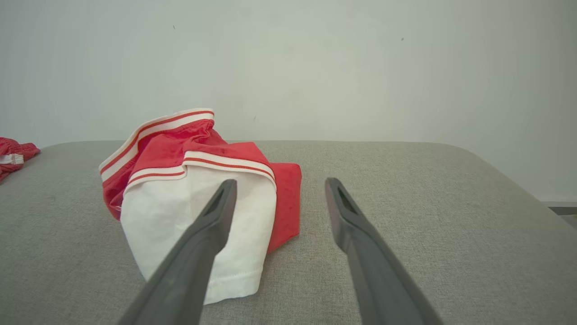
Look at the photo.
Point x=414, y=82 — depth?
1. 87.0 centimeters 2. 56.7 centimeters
2. 56.7 centimeters
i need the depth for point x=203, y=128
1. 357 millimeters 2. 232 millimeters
2. 232 millimeters
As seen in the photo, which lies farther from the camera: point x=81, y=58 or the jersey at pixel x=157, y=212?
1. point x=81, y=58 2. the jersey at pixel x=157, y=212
1. point x=81, y=58
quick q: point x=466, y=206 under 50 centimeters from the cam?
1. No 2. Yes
2. Yes
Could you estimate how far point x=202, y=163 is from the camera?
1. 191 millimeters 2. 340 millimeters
1. 191 millimeters
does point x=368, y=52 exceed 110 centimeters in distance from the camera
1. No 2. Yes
1. No
